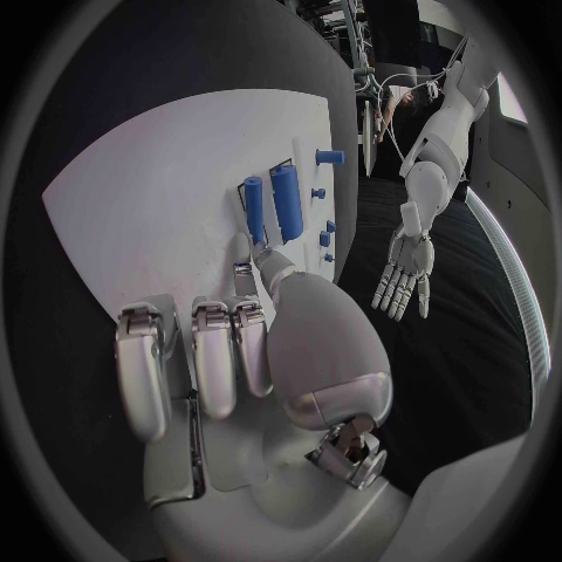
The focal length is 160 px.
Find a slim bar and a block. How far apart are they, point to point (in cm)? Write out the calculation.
Slim bar: at (253, 210), depth ≈ 12.2 cm
Block: at (285, 203), depth ≈ 14.2 cm
Difference across the image ≈ 3.0 cm
Depth difference = 14.2 - 12.2 = 2.0 cm
Total distance = √(difference across the image² + depth difference²) = √(3.0² + 2.0²) = 3.6 cm
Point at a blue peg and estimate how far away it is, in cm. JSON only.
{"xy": [331, 156], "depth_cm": 19.8}
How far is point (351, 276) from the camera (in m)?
0.952
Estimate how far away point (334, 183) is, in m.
0.329
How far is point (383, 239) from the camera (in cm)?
111.3
